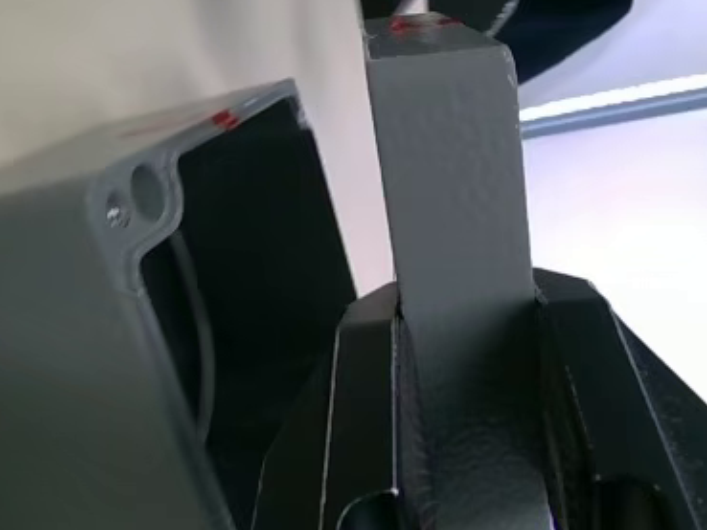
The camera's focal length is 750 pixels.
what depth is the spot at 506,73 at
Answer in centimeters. The spot at 506,73 sits about 8.2 cm away.
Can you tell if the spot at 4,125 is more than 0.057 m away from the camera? Yes
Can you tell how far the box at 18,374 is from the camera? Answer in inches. 4.2 in, roughly.
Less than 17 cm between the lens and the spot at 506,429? Yes
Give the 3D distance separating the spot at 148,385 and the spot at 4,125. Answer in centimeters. Roughly 7.0 cm.
